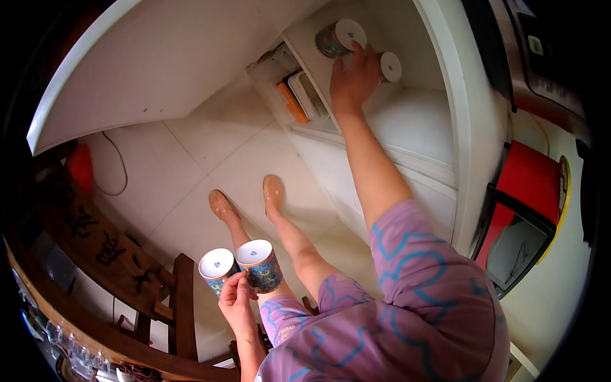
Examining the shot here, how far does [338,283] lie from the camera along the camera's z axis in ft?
1.84

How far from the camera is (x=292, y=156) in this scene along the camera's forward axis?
1.01 meters

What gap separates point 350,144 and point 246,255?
12.28 inches

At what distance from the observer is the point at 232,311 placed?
29.8 cm

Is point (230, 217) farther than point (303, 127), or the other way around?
point (230, 217)

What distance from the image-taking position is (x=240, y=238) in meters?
0.87

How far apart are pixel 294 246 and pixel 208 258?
449 mm

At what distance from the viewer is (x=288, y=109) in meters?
0.76

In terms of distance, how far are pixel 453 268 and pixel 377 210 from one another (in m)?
0.16

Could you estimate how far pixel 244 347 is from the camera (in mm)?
277

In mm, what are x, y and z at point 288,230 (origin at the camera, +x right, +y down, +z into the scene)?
(-41, 148, 856)

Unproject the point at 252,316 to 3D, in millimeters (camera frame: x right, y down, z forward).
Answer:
(-83, 222, 306)

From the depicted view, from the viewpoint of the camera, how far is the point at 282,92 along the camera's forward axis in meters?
0.68

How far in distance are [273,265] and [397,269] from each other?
267 mm

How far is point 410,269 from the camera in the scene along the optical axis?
187 millimetres

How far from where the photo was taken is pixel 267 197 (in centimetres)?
96.5

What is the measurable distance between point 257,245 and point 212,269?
117 mm

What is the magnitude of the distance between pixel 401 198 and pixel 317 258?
0.49 m

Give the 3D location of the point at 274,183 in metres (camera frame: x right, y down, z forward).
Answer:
(-0.115, -0.067, 0.968)
